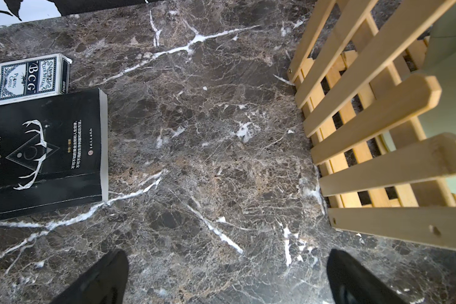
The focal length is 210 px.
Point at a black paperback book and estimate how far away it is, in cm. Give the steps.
Location: (25, 153)
Opposite edges: (9, 104), (28, 214)
Apparent size = √((28 - 9)² + (214 - 104)²) = 112 px
Actual size ≈ 14.9 cm
Depth = focal length · actual size / apparent size = 210 · 14.9 / 112 = 27.9 cm
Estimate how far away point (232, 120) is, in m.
0.29
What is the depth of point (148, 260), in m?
0.25
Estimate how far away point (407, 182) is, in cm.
13.6
